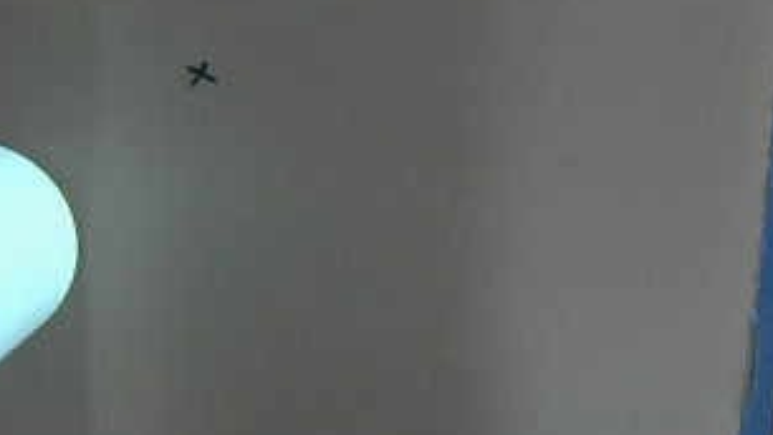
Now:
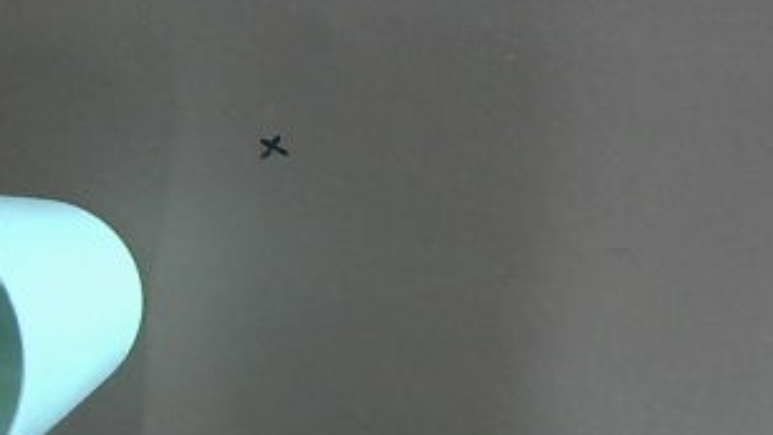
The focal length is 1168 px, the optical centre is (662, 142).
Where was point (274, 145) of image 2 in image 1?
[201, 72]
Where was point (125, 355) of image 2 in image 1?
[63, 296]
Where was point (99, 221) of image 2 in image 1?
[24, 159]
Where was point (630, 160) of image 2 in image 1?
[572, 69]
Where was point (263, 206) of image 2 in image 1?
[195, 135]
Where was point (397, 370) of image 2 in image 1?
[346, 297]
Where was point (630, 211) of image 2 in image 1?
[575, 122]
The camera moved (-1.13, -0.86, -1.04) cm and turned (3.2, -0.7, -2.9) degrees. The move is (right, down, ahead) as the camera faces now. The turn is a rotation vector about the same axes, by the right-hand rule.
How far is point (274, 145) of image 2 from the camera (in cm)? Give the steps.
In image 1: (201, 72)
Lens distortion: small
Without the rotation = (201, 72) rotated by (-3.2, 0.7, 2.9) degrees = (221, 115)
Shift in x = 221 - 274 = -53 px
Pixels from centre = 221 - 662 = -441 px
Depth = (focal length · move right - pixels from centre · move ahead) / shift = (1168 · (-1.13) - (-441) · (-1.04)) / (-53) = (-1319.84 - 458.64) / (-53) = -1778.48 / (-53) = 33.6 cm
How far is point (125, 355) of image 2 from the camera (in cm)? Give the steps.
In image 1: (63, 296)
Lens distortion: small
Without the rotation = (63, 296) rotated by (-3.2, 0.7, 2.9) degrees = (67, 331)
Shift in x = 67 - 125 = -58 px
Pixels from centre = 67 - 662 = -595 px
Depth = (focal length · move right - pixels from centre · move ahead) / shift = (1168 · (-1.13) - (-595) · (-1.04)) / (-58) = (-1319.84 - 618.8) / (-58) = -1938.64 / (-58) = 33.4 cm
